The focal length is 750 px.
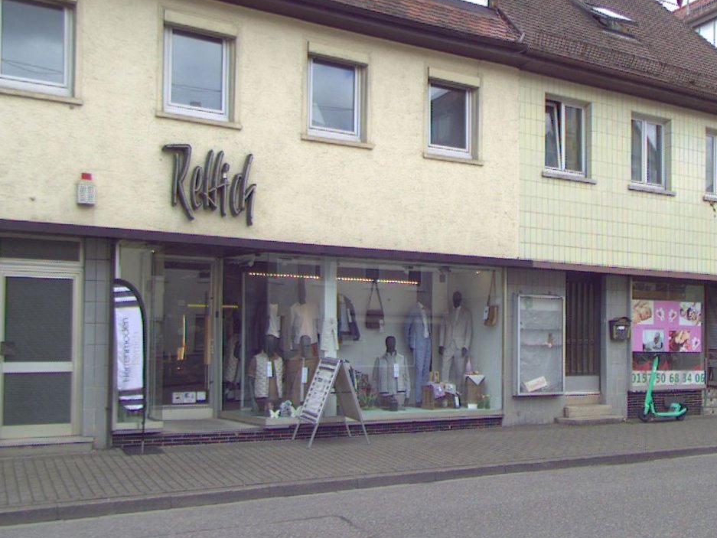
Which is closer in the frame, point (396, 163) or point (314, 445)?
point (314, 445)

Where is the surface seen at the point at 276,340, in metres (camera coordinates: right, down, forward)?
(-1.23, 1.03, 11.40)

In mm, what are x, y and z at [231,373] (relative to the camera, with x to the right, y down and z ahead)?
(-1990, 1592, 11851)

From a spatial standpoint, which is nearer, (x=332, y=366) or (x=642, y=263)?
(x=332, y=366)

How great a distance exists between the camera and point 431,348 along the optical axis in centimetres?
1315

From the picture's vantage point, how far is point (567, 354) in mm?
12987

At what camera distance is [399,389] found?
1241cm

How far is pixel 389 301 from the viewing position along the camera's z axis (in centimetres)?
1279

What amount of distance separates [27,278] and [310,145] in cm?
408

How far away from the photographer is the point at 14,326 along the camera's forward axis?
914 cm

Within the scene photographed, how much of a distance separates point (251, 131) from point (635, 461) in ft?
21.1

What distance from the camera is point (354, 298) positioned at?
494 inches

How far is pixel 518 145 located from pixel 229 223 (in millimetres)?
5113

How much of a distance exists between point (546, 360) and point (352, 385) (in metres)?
3.30

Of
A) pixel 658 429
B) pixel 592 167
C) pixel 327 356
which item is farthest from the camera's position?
pixel 592 167

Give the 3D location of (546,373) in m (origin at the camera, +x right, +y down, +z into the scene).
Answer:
(3.16, 1.67, 12.44)

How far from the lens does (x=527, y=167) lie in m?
12.6

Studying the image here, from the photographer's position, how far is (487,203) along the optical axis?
479 inches

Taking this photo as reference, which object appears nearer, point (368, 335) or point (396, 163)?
point (396, 163)

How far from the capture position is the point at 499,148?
12.4 meters

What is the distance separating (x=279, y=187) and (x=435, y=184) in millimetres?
2550

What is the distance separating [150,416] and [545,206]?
23.7ft

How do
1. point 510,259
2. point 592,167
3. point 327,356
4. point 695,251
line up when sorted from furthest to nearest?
point 695,251 → point 592,167 → point 510,259 → point 327,356
